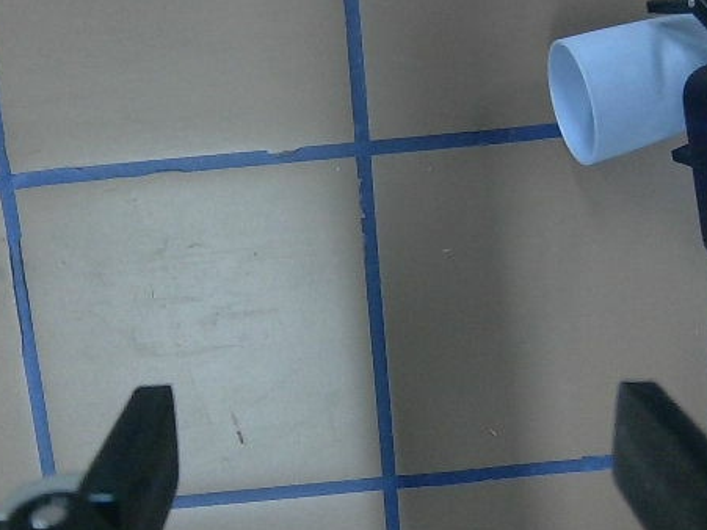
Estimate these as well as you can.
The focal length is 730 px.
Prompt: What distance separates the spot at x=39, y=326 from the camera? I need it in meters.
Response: 0.500 m.

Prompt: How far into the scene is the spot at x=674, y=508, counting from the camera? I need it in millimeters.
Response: 121 mm.

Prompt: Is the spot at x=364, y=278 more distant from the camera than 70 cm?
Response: No.

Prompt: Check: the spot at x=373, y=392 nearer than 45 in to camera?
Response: Yes.

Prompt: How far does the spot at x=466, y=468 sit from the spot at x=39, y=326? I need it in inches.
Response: 12.3 in.

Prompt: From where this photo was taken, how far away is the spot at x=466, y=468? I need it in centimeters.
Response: 53.0 cm.

